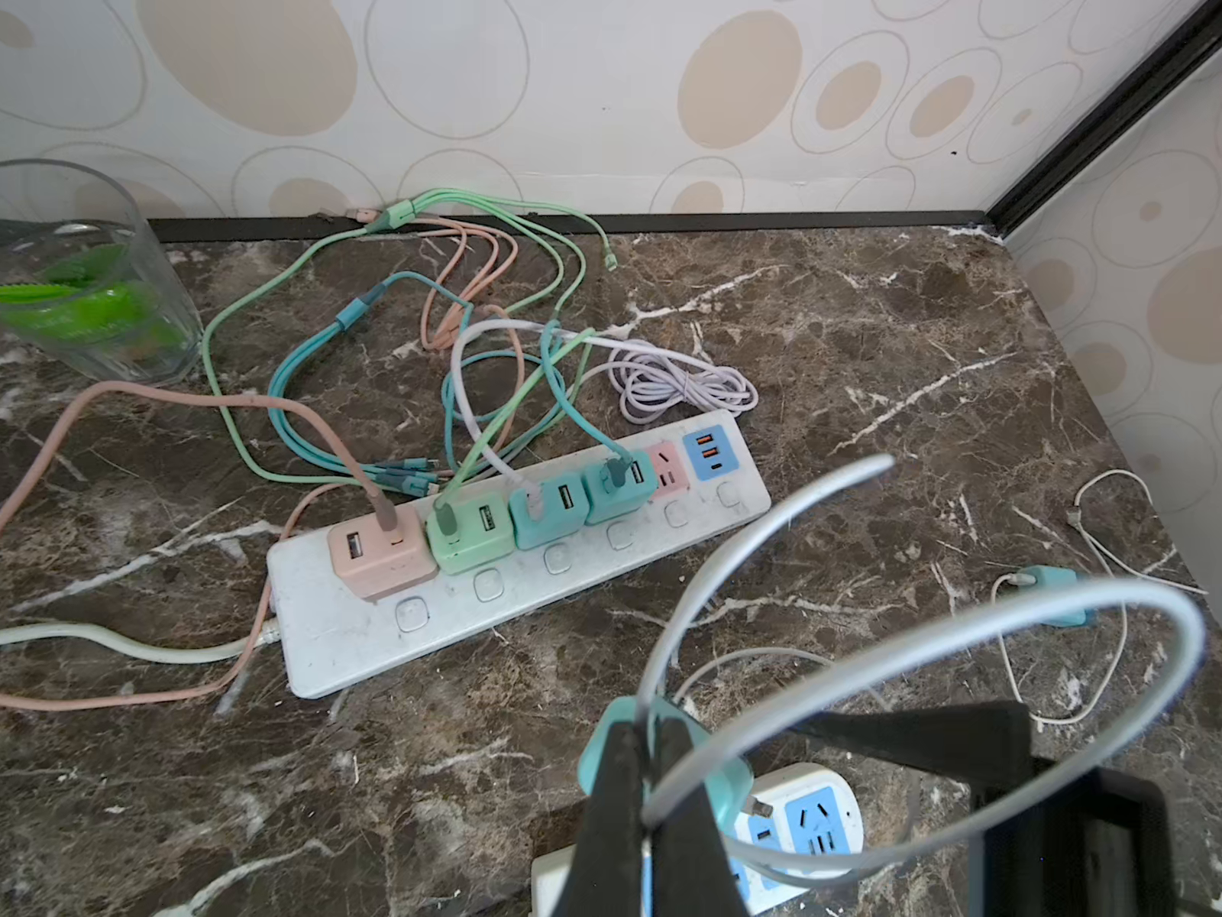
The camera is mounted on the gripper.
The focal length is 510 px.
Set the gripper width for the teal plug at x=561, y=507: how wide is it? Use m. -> 0.040 meters.
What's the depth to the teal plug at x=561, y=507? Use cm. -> 27.4 centimeters.
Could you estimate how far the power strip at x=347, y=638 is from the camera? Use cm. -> 26.7 centimeters.
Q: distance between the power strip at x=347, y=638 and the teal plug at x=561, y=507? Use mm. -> 127 millimeters.
